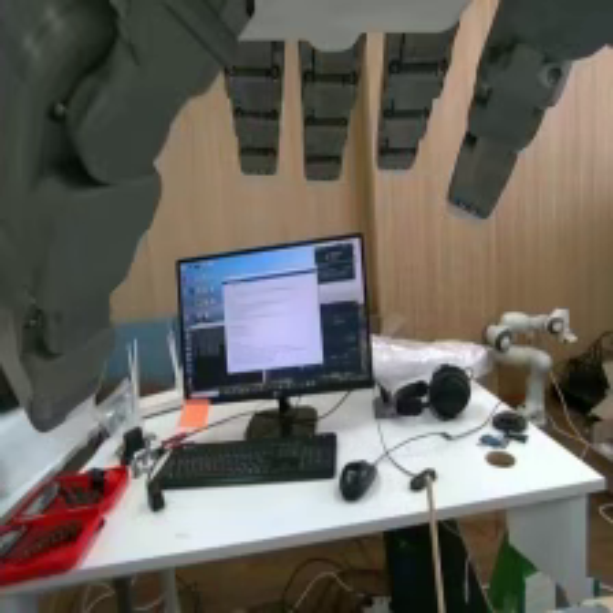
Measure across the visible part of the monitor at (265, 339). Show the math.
True size ≈ 53.4 cm
Endpoints: (181, 345), (367, 332)
Apparent size = √((367 - 181)² + (345 - 332)²) = 186 px
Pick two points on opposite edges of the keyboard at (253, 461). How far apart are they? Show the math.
True size ≈ 42.3 cm
Endpoints: (164, 467), (334, 456)
Apparent size = √((334 - 164)² + (467 - 456)²) = 170 px
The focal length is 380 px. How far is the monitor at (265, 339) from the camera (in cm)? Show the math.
Distance = focal length × true size / apparent size = 380 × 53.4 / 186 = 109.1 cm
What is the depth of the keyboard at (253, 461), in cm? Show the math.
Distance = focal length × true size / apparent size = 380 × 42.3 / 170 = 94.6 cm
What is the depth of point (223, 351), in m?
1.08
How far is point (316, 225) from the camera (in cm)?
281.0
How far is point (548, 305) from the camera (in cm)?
276.6
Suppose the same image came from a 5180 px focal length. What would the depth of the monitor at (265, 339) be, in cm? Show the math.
Distance = focal length × true size / apparent size = 5180 × 53.4 / 186 = 1487.2 cm
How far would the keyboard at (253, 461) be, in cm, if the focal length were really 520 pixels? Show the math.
Distance = focal length × true size / apparent size = 520 × 42.3 / 170 = 129.4 cm
